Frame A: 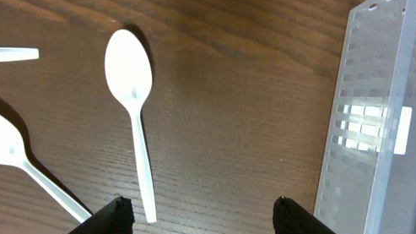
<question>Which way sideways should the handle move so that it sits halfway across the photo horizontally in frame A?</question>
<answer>Right.</answer>
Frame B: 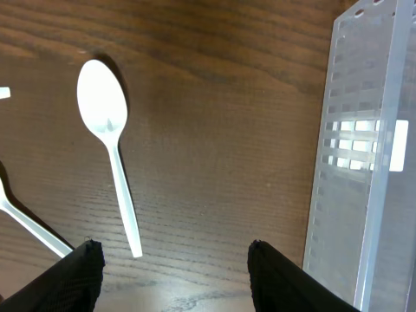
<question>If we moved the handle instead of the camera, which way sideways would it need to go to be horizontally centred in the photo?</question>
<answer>Right.</answer>
